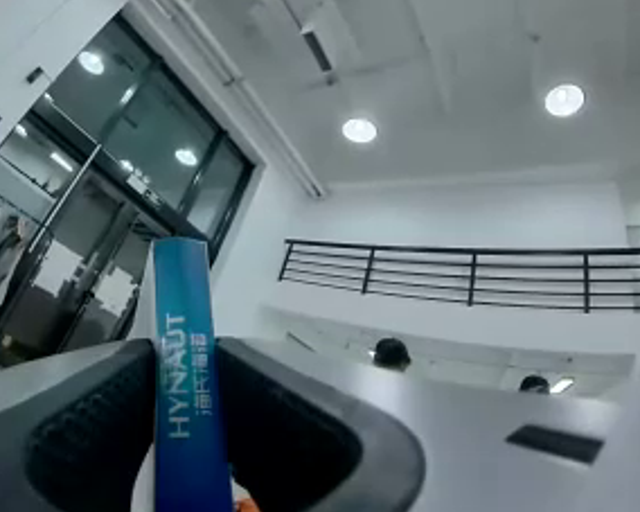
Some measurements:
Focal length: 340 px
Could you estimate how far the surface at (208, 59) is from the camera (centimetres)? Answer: 402.0 centimetres
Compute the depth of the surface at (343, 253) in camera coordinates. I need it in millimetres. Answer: 5844 millimetres
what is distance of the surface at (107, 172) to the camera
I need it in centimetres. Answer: 329.6 centimetres
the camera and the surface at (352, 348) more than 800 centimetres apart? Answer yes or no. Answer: no
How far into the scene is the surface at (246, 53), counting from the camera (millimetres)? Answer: 4766 millimetres
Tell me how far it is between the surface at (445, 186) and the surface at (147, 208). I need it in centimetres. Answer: 476.9 centimetres
